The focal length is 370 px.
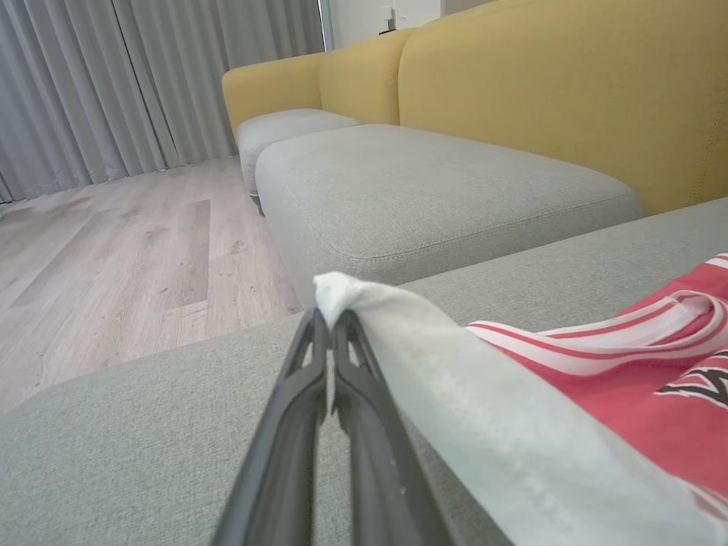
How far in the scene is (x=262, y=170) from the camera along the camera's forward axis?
3.973ft

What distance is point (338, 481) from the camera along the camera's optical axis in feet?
0.593

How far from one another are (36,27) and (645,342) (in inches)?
151.20

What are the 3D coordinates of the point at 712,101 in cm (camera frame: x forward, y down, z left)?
(58.1, -25.5, -51.9)

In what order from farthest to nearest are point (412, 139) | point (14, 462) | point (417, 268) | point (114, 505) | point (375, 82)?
point (375, 82), point (412, 139), point (417, 268), point (14, 462), point (114, 505)

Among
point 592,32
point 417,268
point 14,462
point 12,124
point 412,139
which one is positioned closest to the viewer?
point 14,462

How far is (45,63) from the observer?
2.539 meters

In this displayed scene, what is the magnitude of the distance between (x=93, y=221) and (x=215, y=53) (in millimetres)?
1799

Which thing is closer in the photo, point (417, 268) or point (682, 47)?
point (417, 268)

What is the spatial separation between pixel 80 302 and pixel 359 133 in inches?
42.62

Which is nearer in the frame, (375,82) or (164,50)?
(375,82)

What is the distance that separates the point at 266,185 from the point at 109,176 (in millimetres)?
2706

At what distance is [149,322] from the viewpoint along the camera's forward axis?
1.001 meters

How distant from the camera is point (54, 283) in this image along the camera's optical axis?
1.306 m

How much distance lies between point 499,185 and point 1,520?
2.253 ft

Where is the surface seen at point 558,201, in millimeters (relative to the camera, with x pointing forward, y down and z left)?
(592, -109, -294)

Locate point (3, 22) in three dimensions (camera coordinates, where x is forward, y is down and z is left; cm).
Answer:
(234.4, -182.2, 258.2)

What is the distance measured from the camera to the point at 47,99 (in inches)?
102.44

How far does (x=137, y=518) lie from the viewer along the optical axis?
0.172 meters

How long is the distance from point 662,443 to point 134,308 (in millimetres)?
1246

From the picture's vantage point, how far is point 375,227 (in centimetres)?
55.7

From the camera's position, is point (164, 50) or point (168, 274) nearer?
point (168, 274)

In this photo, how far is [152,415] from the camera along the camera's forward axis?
9.39 inches
